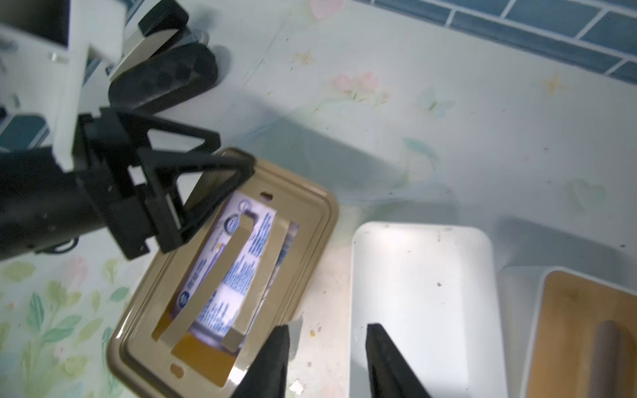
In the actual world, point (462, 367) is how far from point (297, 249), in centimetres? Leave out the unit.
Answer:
21.2
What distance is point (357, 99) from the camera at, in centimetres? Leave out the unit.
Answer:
32.3
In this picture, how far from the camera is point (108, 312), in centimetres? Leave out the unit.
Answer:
28.7
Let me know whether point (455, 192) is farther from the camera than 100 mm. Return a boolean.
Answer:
true
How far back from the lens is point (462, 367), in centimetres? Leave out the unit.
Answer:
23.2
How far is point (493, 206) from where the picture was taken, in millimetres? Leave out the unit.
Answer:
269
